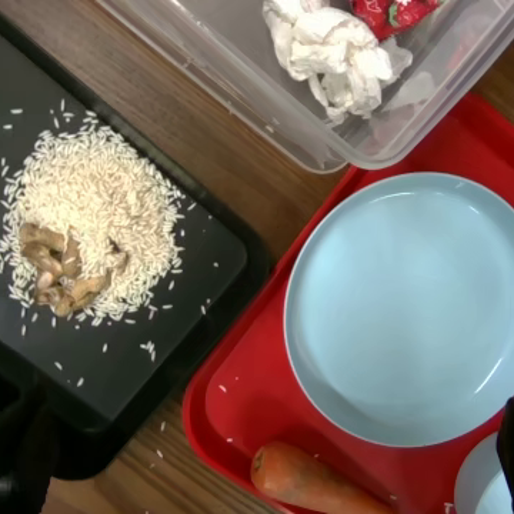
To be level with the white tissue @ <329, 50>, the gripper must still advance twenty-two centimetres.
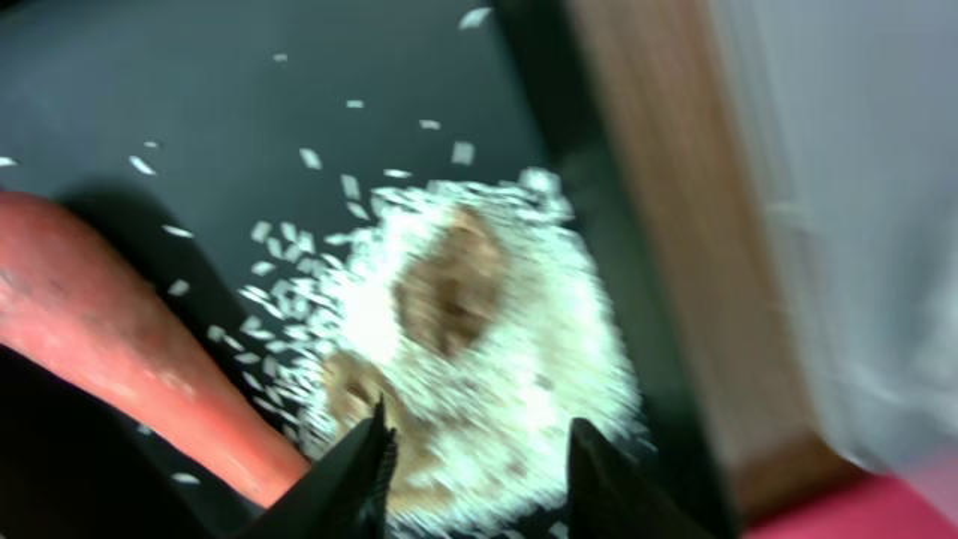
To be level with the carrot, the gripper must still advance four centimetres.
